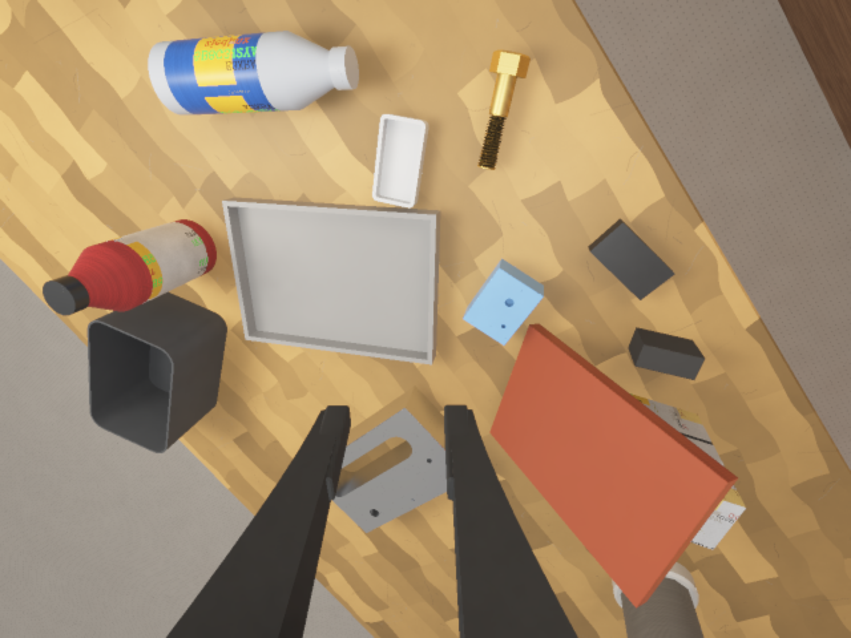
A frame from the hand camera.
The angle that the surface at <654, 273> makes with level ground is 0 degrees.
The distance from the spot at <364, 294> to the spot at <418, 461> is 19.0 centimetres.
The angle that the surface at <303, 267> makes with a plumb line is 90 degrees.
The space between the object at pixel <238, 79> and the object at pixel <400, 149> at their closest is 2.9 centimetres.
